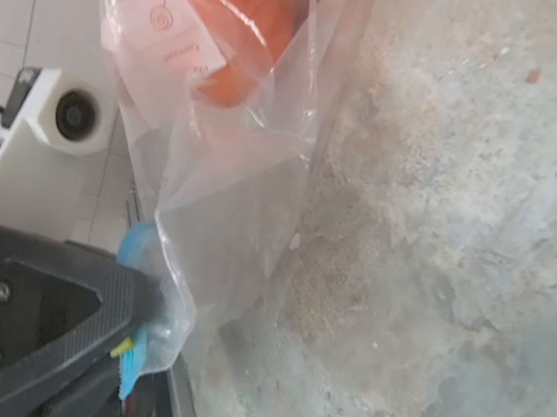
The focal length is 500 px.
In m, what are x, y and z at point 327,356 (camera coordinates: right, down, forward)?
(0.017, 0.049, 0.186)

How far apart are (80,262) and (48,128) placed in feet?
0.233

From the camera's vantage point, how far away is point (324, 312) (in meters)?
0.191

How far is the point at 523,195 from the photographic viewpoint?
0.119 m

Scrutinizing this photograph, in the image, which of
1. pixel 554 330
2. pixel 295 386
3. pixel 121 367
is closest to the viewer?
pixel 554 330

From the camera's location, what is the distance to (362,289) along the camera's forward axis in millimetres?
171

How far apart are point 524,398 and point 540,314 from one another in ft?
0.056

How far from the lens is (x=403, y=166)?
6.32 inches

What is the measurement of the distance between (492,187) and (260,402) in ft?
0.483

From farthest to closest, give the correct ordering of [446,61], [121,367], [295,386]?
[295,386]
[121,367]
[446,61]

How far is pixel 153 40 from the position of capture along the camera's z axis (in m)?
0.201

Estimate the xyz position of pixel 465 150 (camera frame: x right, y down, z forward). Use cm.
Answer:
(5.1, -1.5, 13.7)

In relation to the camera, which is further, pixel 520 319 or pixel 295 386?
pixel 295 386

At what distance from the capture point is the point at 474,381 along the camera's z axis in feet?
0.409

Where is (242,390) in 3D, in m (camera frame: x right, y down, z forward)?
(-0.018, 0.082, 0.251)

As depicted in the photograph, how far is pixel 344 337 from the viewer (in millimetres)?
176

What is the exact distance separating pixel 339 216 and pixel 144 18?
0.110 m

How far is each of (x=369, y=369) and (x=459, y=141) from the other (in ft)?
0.236

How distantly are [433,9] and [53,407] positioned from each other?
0.189 meters

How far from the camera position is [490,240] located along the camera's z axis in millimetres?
125

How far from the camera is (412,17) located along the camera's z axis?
165mm

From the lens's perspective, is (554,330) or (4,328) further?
(4,328)

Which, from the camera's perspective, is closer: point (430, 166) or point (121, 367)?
point (430, 166)
